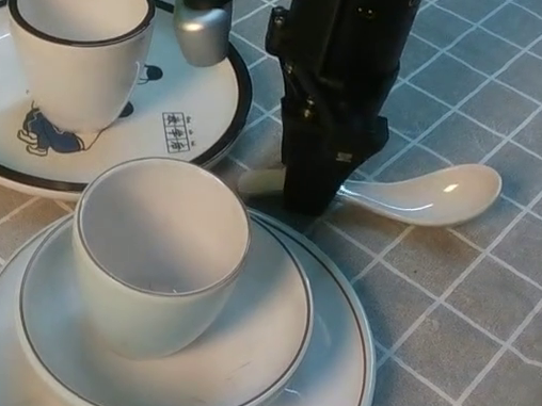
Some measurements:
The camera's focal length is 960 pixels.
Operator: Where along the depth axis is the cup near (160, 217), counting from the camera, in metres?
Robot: 0.426 metres
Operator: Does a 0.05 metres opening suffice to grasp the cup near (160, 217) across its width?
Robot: Nope
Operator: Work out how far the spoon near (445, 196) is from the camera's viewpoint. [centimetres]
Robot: 53.8 centimetres
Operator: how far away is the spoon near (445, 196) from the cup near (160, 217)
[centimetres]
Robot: 18.6 centimetres
